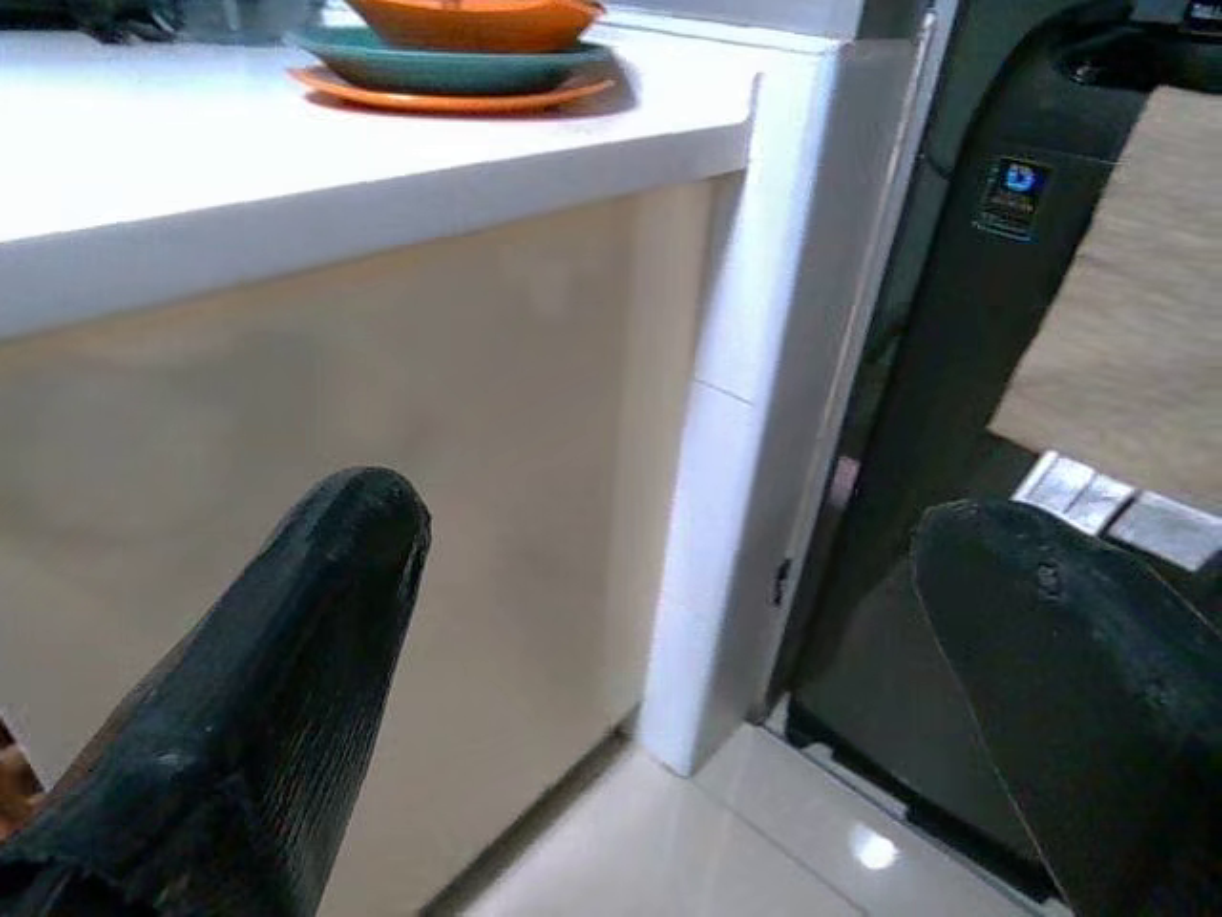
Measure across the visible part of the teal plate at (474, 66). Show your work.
True size ≈ 15.8 cm
Edge pixels: (314, 55), (571, 74)
Size in pixels = sqrt((571 - 314)^2 + (74 - 55)^2) = 258 px
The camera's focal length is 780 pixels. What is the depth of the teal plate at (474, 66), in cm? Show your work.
Depth = focal length * true size / size in pixels = 780 * 15.8 / 258 = 47.8 cm
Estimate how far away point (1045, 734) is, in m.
0.077
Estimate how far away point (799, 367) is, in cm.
65.1
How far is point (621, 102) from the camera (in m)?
0.540
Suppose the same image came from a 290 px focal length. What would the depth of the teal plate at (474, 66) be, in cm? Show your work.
Depth = focal length * true size / size in pixels = 290 * 15.8 / 258 = 17.8 cm
